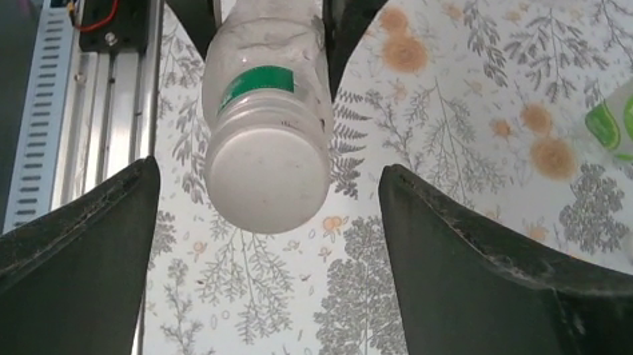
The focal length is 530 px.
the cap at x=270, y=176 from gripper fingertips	1.4 centimeters
